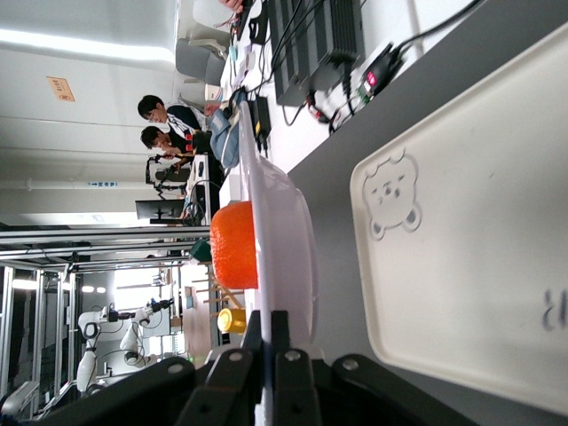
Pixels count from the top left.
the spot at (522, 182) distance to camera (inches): 11.0
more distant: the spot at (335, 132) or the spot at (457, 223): spot at (335, 132)
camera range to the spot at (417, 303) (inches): 15.4
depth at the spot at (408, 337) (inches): 15.9
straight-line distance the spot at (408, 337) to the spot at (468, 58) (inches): 12.1
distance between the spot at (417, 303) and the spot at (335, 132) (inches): 12.0
